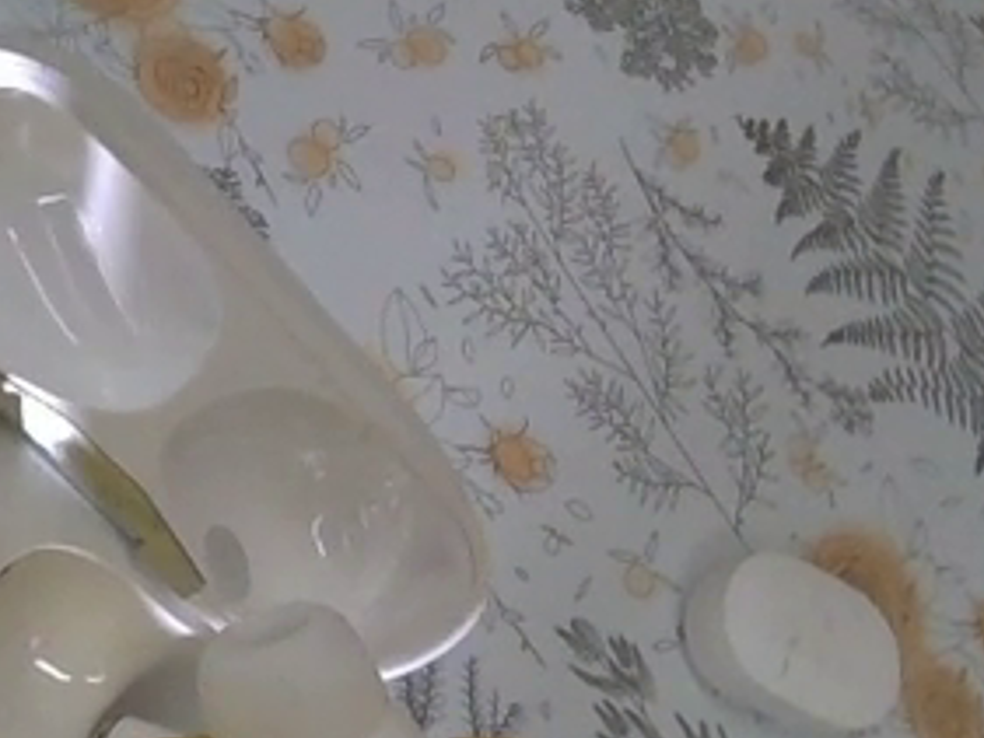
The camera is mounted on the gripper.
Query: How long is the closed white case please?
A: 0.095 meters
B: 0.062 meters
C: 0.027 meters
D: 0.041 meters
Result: B
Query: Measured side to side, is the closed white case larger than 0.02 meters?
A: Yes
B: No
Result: A
